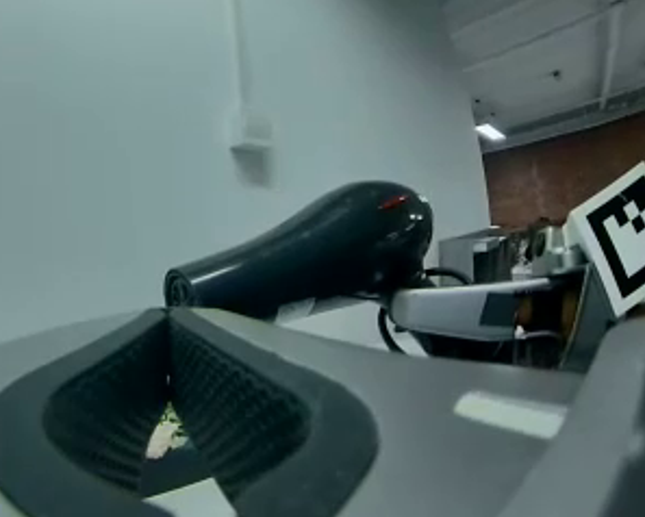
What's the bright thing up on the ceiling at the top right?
It's a ceiling light.
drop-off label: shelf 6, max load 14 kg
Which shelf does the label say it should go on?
It should go on shelf 6.
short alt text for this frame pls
Wrist camera view with black hair dryer
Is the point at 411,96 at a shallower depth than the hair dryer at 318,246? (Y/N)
N
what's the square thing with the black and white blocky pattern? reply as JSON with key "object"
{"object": "fiducial marker"}
